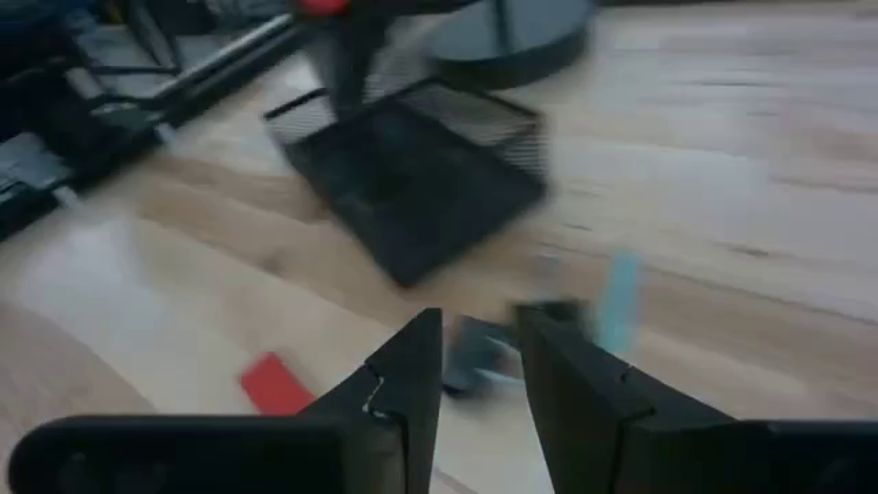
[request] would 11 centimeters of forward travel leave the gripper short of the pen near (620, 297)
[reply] nope
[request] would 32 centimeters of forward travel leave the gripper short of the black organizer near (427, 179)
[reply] nope
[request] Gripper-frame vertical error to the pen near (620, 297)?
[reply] down: 3.4 centimeters
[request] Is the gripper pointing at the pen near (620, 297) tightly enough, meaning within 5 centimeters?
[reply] nope
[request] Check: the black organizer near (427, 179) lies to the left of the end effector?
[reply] yep
